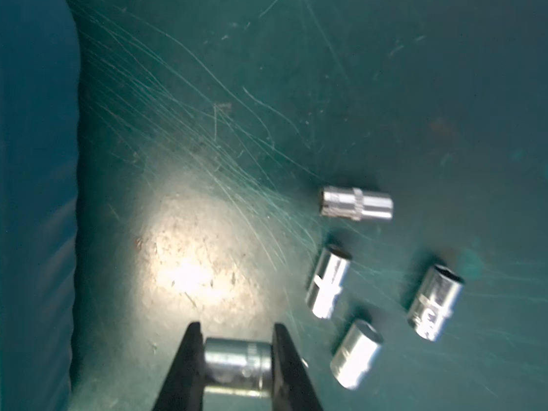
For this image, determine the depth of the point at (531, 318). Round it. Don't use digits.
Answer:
six inches
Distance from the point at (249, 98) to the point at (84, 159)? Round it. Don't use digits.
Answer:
three inches
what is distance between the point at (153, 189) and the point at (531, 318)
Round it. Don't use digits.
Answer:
seven inches
